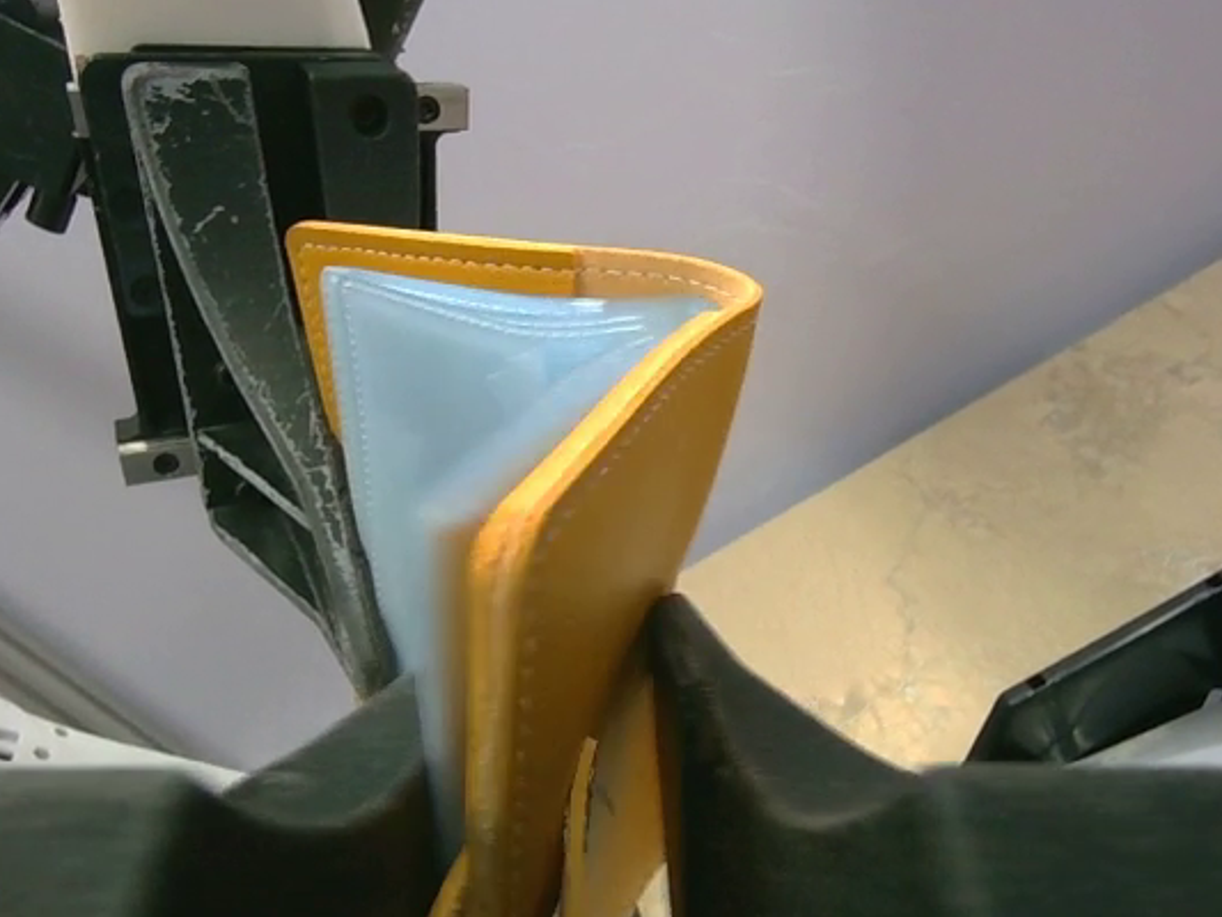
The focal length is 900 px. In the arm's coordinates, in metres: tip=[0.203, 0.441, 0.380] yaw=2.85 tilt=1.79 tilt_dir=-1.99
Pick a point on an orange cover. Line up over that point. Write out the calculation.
Orange cover: at (594, 505)
Where the gripper would land: below the picture
Error right in the picture: about 0.024 m
Error up in the picture: about -0.035 m (measured parallel to the ground, though from here the point appears above the landing spot)
Picture right, in the arm's axes = (cos(yaw), sin(yaw)) = (cos(2.85), sin(2.85)) = (-0.958, 0.287)
Picture up, in the arm's axes = (-sin(yaw), cos(yaw)) = (-0.287, -0.958)
Move = error right * picture right + error up * picture up = 0.024 * (-0.958, 0.287) + (-0.035) * (-0.287, -0.958) = (-0.013, 0.040) m
New position = tip + move = (0.203, 0.441) + (-0.013, 0.040) = (0.190, 0.481) m
Length of the move = sqrt((-0.013)^2 + 0.040^2) = 0.042 m
Lined up to begin with (within 0.02 m)? 0.042 >= 0.02, so no
